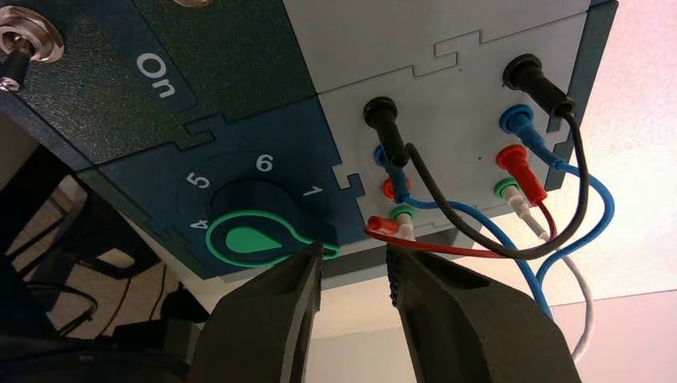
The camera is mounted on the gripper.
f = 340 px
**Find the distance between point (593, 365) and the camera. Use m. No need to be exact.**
0.49m

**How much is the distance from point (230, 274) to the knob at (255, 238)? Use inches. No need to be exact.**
3in

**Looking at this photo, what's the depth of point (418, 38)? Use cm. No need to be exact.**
12cm

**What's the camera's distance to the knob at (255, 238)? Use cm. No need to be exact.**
16cm

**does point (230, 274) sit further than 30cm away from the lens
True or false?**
false

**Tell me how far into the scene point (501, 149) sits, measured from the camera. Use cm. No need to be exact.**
16cm

